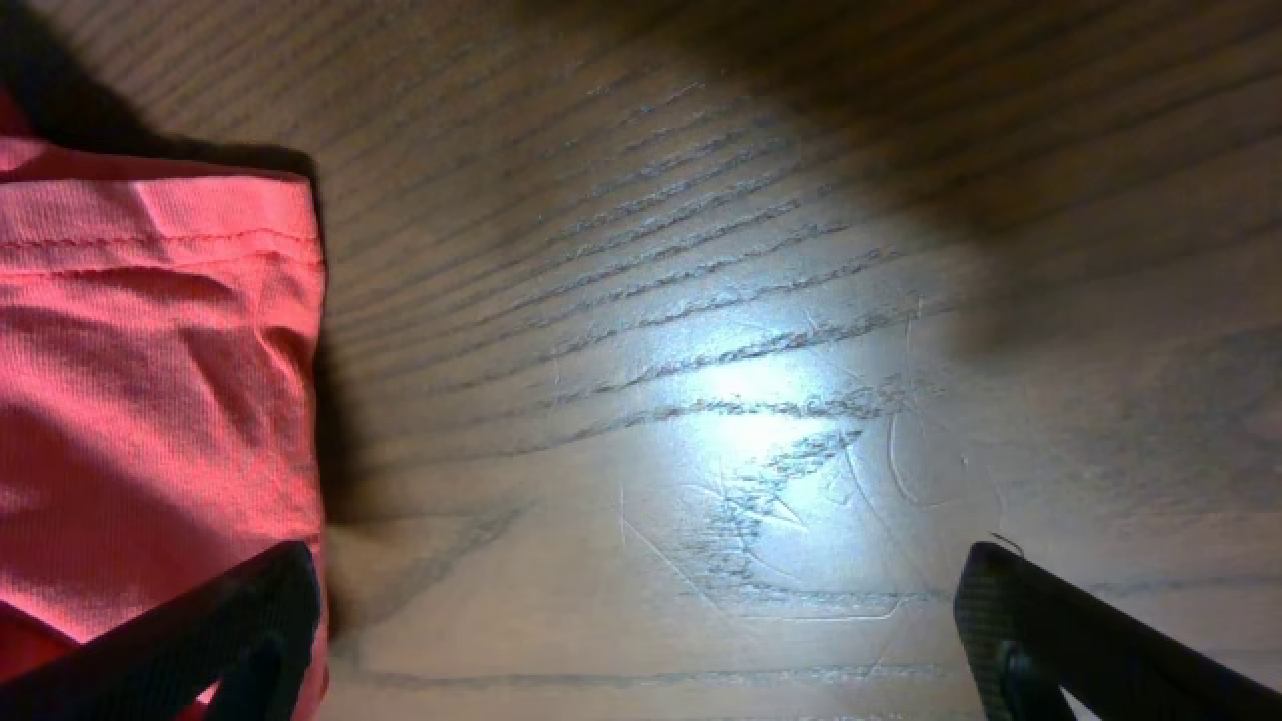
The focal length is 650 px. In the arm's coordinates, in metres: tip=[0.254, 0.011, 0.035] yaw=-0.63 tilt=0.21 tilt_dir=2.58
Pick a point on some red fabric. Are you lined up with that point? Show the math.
Red fabric: at (163, 271)
Going straight down, the gripper lands at: (686, 421)
Error right in the picture ≈ -0.113 m
Error up in the picture ≈ 0.029 m
Picture right, in the arm's axes = (cos(yaw), sin(yaw)) = (cos(-0.63), sin(-0.63)) = (0.808, -0.589)
Picture up, in the arm's axes = (-sin(yaw), cos(yaw)) = (0.589, 0.808)
Move = error right · picture right + error up · picture up = -0.113 · (0.808, -0.589) + 0.029 · (0.589, 0.808) = (-0.074, 0.090) m
Goal = tip + move = (0.254, 0.011) + (-0.074, 0.090) = (0.180, 0.101) m
Distance to move = √((-0.074)² + 0.090²) = 0.117 m
Lined up (within 0.02 m)? 0.117 ≥ 0.02, so no
